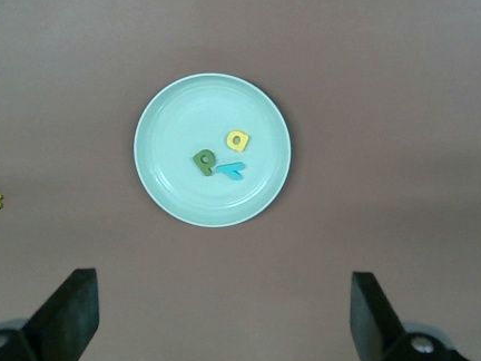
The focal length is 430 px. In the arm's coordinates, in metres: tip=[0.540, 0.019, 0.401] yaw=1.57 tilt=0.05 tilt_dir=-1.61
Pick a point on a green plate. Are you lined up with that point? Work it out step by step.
Green plate: pixel (169, 179)
Spot straight below the gripper: (260, 135)
Offset right in the picture ≈ -0.121 m
Offset up in the picture ≈ -0.059 m
Picture right, in the arm's axes = (cos(yaw), sin(yaw)) = (cos(1.57), sin(1.57)) = (0.001, 1.000)
Picture up, in the arm's axes = (-sin(yaw), cos(yaw)) = (-1.000, 0.001)
Move = offset right * picture right + offset up * picture up = -0.121 * (0.001, 1.000) + (-0.059) * (-1.000, 0.001) = (0.059, -0.121) m
Goal = tip + move = (0.540, 0.019) + (0.059, -0.121) = (0.599, -0.102) m
Distance to move = sqrt(0.059^2 + (-0.121)^2) = 0.135 m
Lined up (within 0.02 m)? 0.135 >= 0.02, so no
